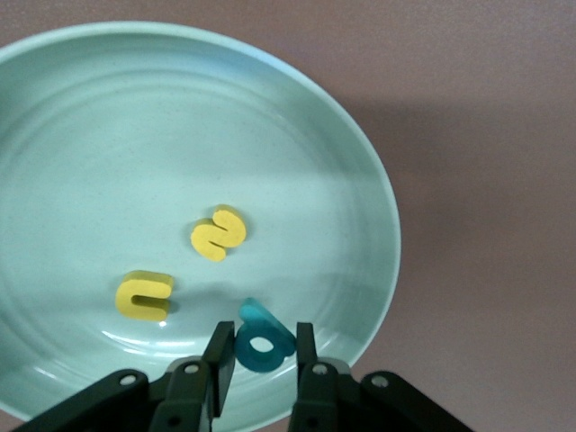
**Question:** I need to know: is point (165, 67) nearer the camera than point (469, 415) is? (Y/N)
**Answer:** Y

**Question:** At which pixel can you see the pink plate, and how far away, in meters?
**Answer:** This image doesn't seem to have a pink plate in it.

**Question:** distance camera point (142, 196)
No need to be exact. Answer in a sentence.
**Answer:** I'd say 0.15 metres.

